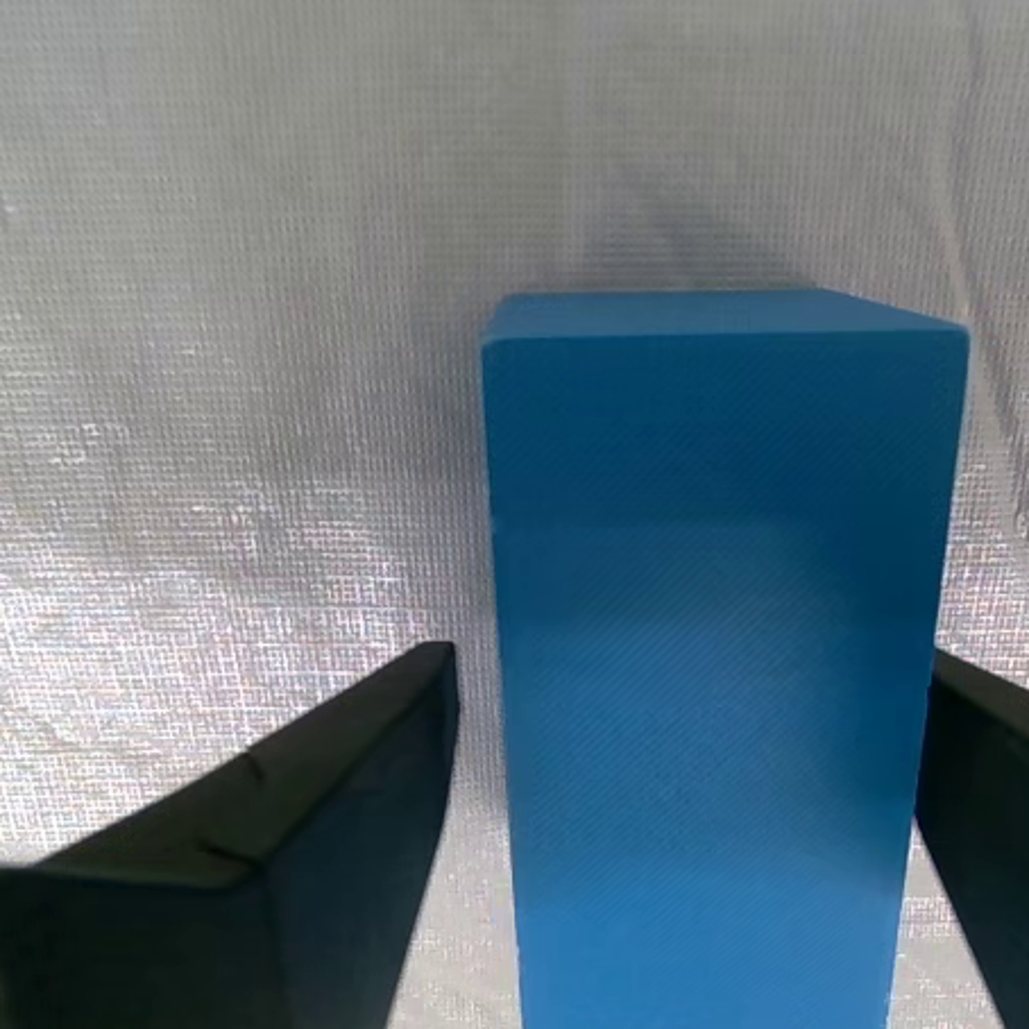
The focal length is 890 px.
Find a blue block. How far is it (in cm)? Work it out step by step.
Location: (717, 685)
Edges: (502, 682), (930, 675)
Size in pixels = √((930 − 502)² + (682 − 675)²) = 428 px
Physical size ≈ 4.0 cm
Distance = focal length × physical size / size in pixels = 890 × 4.0 / 428 = 8.3 cm
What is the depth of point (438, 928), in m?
0.14
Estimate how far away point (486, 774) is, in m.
0.13
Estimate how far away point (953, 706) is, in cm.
8.9
